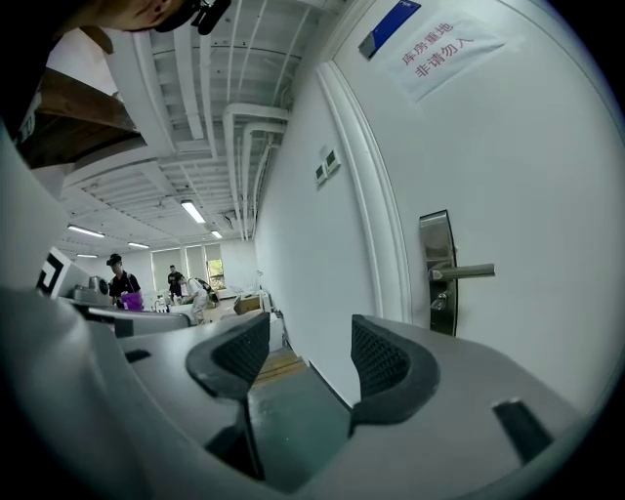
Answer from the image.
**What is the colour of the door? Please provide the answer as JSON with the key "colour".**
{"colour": "white"}

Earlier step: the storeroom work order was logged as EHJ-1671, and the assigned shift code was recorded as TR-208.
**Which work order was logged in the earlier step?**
Work order EHJ-1671.

**Which has the lower depth value, the point at (438, 303) or point (337, 122)? Tell me briefly.**
The point at (438, 303), by the look of it.

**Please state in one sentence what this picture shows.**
The picture shows a fisheye view from a gripper with two dark, textured fingers facing a white door, with a large room and several people in the background.

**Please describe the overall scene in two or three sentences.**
A gripper with dark, ridged fingers is positioned in front of a white door that has a metal lever handle and a paper notice with red Chinese characters. To the left, a bright room extends into the distance, with people, assorted equipment, ceiling lights and exposed white pipes overhead. Part of a person's head is visible close to the camera at the upper left.

